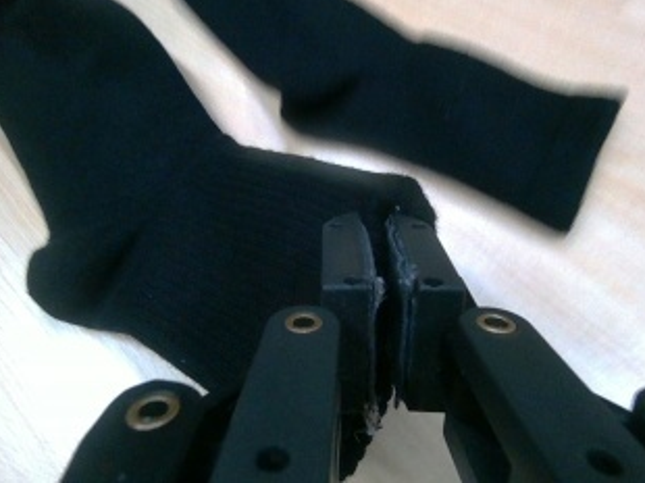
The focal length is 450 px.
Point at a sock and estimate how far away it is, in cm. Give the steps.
Pixel: (381, 92)
Endpoints: (196, 12), (591, 167)
Span in the image = √((591 - 196)² + (167 - 12)²) = 424 px
Actual span ≈ 21.6 cm
Depth = focal length · actual span / span in the image = 450 · 21.6 / 424 = 22.9 cm
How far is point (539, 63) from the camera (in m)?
0.219
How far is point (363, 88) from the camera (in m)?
0.212
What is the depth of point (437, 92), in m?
0.207
